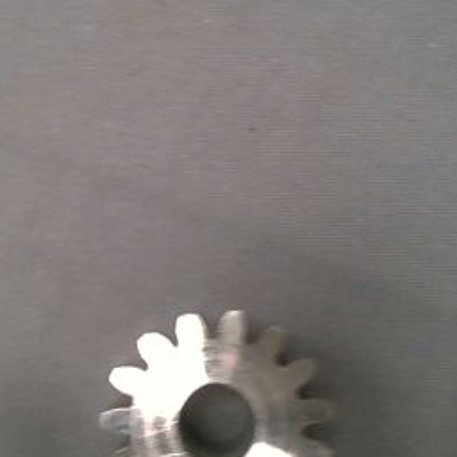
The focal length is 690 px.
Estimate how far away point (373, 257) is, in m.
0.149
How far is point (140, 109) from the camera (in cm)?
15.3
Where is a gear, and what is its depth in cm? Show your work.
Pixel: (213, 423)
Opposite edges: (125, 435), (324, 420)
Size in pixels = √((324 − 125)² + (435 − 420)²) = 200 px
Actual size ≈ 3.9 cm
Distance from the camera = focal length × actual size ÷ size in pixels = 690 × 3.9 ÷ 200 = 13.5 cm
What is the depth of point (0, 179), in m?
0.151
